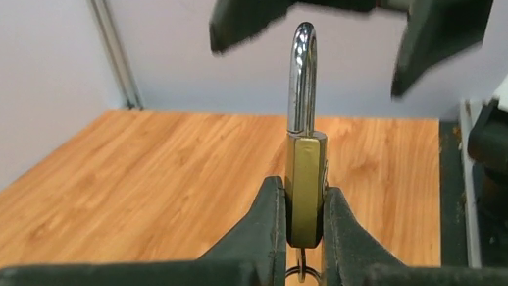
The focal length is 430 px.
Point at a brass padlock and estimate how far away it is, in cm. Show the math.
Location: (306, 166)
Edges: (286, 143), (325, 144)
Apparent size = sqrt((325 - 286)^2 + (144 - 143)^2) = 39 px
True size: about 1.1 cm
Depth = focal length * true size / apparent size = 430 * 1.1 / 39 = 12.1 cm
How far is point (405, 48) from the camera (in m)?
0.129
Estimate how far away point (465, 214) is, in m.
0.556
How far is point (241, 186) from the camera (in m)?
0.651
